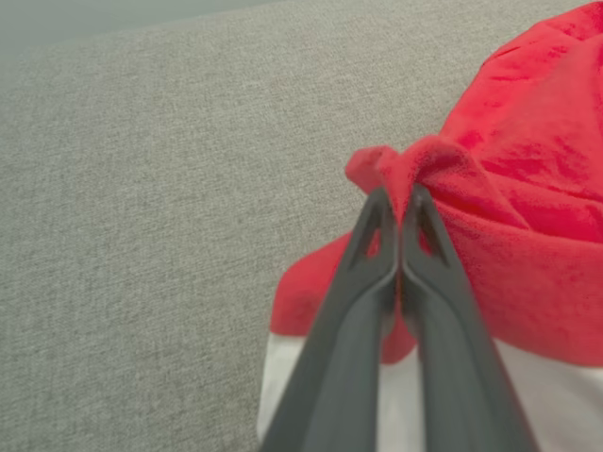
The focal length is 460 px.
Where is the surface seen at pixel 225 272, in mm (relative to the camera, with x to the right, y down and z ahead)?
(-29, 17, 190)

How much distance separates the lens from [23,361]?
18.1 cm

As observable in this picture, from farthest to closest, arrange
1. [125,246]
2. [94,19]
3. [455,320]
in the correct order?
[94,19] > [125,246] > [455,320]

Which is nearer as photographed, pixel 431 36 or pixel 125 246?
pixel 125 246

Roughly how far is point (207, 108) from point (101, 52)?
122mm

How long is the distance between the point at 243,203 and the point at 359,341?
146 millimetres

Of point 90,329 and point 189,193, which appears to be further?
point 189,193

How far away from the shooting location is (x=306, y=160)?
0.721 feet

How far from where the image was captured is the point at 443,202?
10.0 centimetres

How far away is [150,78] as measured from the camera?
285mm

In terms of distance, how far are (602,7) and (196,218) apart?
0.801 feet

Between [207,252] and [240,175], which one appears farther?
[240,175]

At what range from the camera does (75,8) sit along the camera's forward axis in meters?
0.591

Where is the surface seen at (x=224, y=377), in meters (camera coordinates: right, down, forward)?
(-0.025, 0.050, 0.166)

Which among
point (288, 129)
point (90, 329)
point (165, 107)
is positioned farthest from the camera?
point (165, 107)

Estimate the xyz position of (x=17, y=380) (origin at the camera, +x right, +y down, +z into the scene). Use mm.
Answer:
(-96, 52, 178)

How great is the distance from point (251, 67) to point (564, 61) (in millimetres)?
177

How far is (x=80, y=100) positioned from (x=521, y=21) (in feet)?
0.907

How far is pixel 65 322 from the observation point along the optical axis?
18.8cm

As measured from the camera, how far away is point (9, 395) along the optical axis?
175mm

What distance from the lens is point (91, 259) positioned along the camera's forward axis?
20.3 centimetres

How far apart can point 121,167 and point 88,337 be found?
0.282ft

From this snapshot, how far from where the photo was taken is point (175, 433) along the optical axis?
0.159 meters
